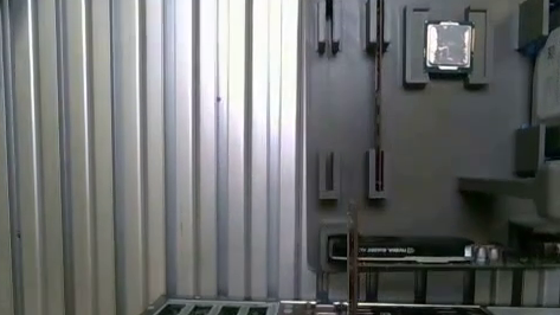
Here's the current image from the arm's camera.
**Question:** Quick one: is the small square silver processor chip under 8 centimeters wide?
**Answer:** Yes

**Question:** What's the range from the camera to the small square silver processor chip in cm? Roughly is fine.
**Answer:** About 33 centimeters

